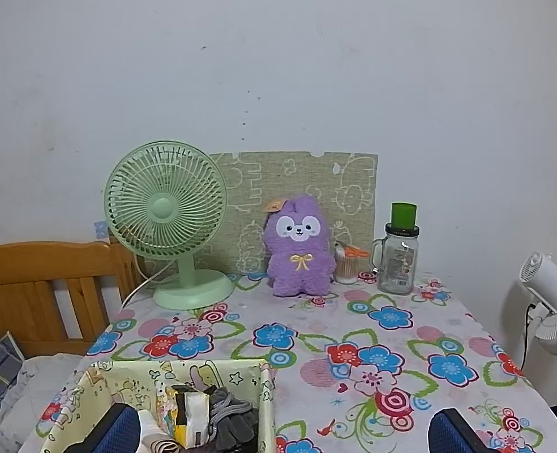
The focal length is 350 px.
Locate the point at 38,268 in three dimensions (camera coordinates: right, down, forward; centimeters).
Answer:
(-65.8, 7.5, 79.0)

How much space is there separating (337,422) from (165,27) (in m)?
0.857

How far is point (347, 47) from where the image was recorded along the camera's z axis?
725mm

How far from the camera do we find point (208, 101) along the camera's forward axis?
0.751 metres

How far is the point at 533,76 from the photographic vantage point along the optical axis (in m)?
0.721

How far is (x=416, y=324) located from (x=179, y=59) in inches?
29.68

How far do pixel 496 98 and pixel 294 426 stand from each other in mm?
892

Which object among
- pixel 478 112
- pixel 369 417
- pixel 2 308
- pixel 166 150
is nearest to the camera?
pixel 369 417

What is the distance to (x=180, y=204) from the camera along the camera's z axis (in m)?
0.575

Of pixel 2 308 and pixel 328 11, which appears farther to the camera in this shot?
pixel 2 308

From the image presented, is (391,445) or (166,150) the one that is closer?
(391,445)

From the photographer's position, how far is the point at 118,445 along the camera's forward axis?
7.9cm

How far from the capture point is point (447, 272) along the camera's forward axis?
0.850m

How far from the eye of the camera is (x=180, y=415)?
0.855 ft

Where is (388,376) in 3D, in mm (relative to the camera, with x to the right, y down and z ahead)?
(157, 205, 439)

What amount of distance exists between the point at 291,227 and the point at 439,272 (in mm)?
430

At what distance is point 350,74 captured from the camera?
0.742m

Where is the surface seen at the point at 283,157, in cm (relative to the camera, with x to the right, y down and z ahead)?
(1.1, -16.0, 78.8)

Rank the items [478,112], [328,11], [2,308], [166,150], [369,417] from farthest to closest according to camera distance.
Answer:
[2,308] → [478,112] → [328,11] → [166,150] → [369,417]

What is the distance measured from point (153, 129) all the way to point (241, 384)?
2.092 feet

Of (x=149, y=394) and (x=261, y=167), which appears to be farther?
(x=261, y=167)

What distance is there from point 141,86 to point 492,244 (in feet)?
3.199

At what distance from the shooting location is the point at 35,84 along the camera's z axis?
2.333 ft
